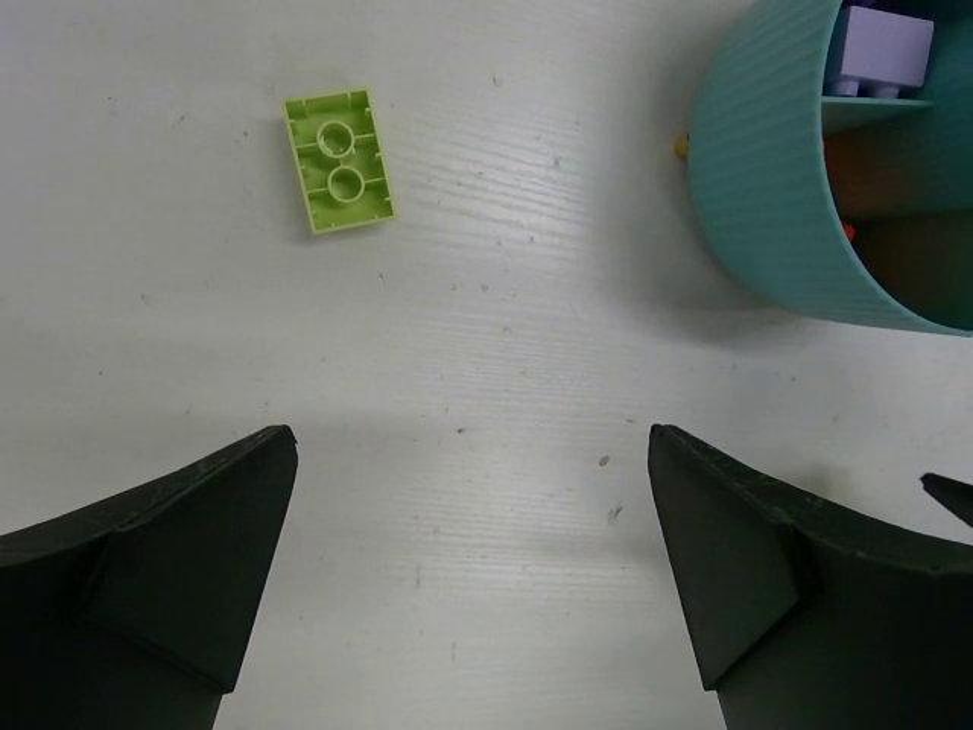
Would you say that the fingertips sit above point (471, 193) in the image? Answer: no
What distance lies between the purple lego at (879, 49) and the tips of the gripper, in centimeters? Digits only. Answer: 17.1
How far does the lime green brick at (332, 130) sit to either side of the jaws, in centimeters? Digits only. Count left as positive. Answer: +5.1
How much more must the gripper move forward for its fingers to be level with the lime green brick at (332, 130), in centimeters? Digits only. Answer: 12.2
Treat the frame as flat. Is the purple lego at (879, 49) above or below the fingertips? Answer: above
